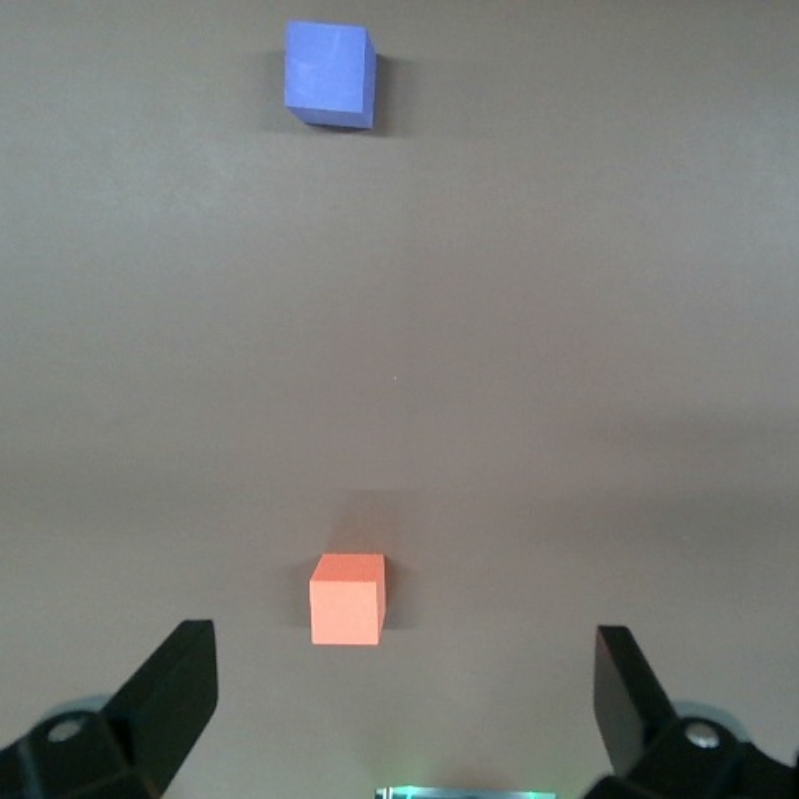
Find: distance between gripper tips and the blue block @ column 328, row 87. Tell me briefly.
About 44.7 centimetres.
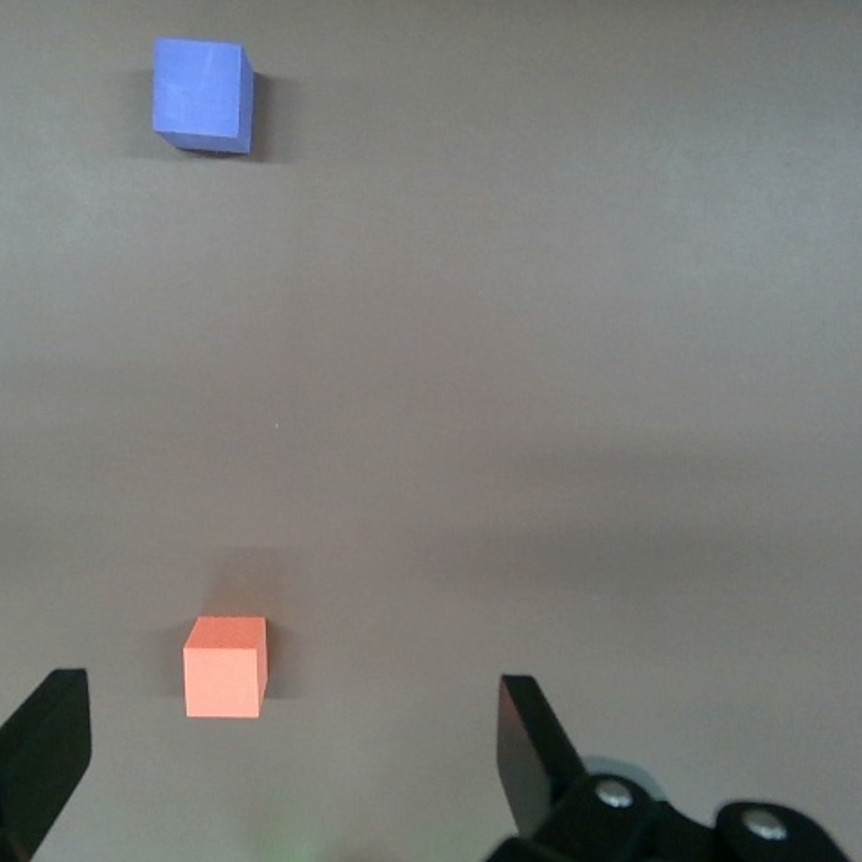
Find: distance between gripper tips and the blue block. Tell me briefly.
About 44.3 centimetres.
